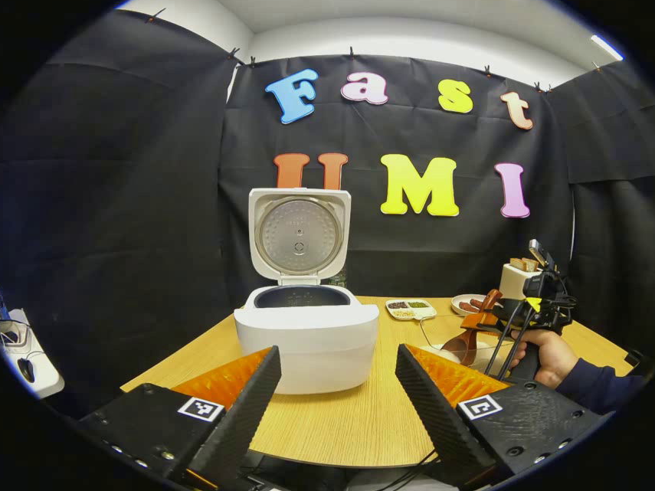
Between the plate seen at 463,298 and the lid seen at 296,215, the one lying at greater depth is the plate.
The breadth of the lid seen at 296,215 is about 220 mm.
